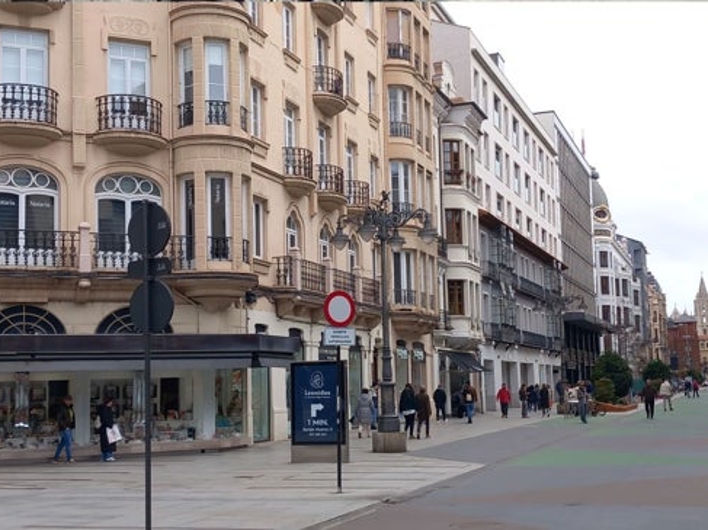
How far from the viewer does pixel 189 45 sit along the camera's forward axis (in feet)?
97.9

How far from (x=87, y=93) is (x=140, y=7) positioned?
2.95 m

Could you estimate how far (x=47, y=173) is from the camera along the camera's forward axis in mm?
28416

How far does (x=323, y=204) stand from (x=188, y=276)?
29.8ft

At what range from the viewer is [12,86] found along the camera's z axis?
2783cm

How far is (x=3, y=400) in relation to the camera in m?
27.3

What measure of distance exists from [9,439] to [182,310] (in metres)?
5.70

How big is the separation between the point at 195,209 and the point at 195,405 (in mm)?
5357

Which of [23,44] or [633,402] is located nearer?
[23,44]

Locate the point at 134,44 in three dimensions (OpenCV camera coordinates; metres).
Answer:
(-6.05, -6.10, 29.93)

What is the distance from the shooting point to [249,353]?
28.5 metres

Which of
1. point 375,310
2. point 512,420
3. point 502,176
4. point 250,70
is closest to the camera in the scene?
point 250,70

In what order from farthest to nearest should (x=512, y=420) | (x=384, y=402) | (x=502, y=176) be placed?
(x=502, y=176), (x=512, y=420), (x=384, y=402)

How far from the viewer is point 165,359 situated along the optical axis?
27753 millimetres

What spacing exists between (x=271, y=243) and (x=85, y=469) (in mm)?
11322

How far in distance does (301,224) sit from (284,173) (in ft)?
6.83

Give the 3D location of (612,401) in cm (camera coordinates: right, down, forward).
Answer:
(1448, 765, 6106)

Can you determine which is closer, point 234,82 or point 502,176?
point 234,82

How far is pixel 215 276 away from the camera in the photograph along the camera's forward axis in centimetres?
2894

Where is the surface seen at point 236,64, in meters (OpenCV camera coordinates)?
(-3.24, -5.53, 29.91)

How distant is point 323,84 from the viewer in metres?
37.2

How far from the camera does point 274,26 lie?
34439 mm

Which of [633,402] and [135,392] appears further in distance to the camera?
[633,402]
